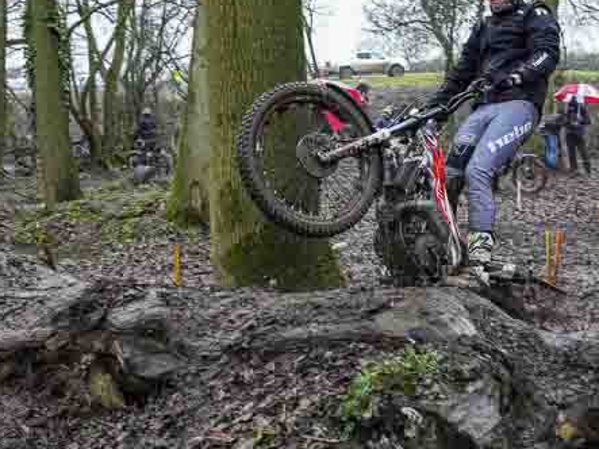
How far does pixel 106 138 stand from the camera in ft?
74.7

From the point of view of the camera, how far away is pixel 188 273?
26.1 feet

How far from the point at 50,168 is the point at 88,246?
2971 millimetres

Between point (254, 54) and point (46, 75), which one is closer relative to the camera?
point (254, 54)

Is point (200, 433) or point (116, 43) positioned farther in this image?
point (116, 43)

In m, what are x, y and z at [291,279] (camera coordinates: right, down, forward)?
(-0.04, 0.33, 4.57)

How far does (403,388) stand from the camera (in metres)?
2.89

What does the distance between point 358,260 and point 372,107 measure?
20.4m

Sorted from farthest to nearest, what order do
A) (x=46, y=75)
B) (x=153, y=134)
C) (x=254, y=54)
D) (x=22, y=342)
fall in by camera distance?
(x=153, y=134) → (x=46, y=75) → (x=254, y=54) → (x=22, y=342)

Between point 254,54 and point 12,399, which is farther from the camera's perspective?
point 254,54

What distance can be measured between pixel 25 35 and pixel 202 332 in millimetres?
13713

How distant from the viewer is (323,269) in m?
4.69

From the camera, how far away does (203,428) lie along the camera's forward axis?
122 inches

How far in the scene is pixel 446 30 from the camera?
22.7 meters

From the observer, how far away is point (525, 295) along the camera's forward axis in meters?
5.79

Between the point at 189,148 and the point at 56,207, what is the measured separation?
9.05ft

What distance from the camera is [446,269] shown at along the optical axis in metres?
4.26

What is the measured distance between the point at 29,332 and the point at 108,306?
0.39 meters

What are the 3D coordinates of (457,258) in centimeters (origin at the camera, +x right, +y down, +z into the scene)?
(91, 20, 430)

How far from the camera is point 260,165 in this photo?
142 inches

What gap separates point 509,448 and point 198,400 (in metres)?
1.31

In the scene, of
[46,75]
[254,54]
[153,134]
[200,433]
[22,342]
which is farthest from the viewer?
[153,134]

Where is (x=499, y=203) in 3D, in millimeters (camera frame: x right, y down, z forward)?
(3690, -383, 13653)
